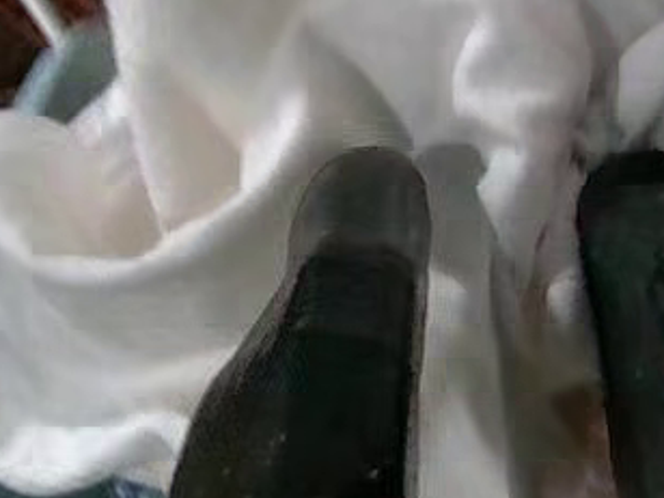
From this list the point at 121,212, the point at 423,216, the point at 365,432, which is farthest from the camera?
the point at 121,212

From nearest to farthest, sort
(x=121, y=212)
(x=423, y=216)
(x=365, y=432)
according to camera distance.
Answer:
(x=365, y=432)
(x=423, y=216)
(x=121, y=212)

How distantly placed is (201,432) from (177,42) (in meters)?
0.06

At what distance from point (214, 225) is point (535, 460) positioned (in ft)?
0.15

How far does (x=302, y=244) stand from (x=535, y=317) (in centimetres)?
2.7

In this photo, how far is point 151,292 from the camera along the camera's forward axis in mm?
118

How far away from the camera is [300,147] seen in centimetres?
10.1

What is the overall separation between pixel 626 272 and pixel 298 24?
2.02 inches

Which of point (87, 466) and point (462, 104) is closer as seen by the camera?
point (462, 104)

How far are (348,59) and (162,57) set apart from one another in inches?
0.98

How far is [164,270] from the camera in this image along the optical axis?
115 mm

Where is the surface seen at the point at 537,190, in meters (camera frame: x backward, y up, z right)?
(-0.088, 0.006, 0.021)

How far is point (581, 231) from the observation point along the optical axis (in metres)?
0.08

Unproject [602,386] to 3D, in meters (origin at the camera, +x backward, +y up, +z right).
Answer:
(-0.086, -0.014, 0.027)

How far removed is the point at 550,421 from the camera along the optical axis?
0.10 m

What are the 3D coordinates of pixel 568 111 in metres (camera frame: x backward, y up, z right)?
(-0.088, 0.014, 0.025)

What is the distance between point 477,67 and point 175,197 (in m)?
0.05

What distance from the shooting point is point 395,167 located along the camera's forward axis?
0.08 metres

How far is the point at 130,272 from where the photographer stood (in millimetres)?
117

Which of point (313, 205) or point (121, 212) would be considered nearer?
point (313, 205)

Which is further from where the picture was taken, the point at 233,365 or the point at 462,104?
the point at 462,104

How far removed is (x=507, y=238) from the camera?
91mm

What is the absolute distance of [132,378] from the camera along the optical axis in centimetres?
13.2
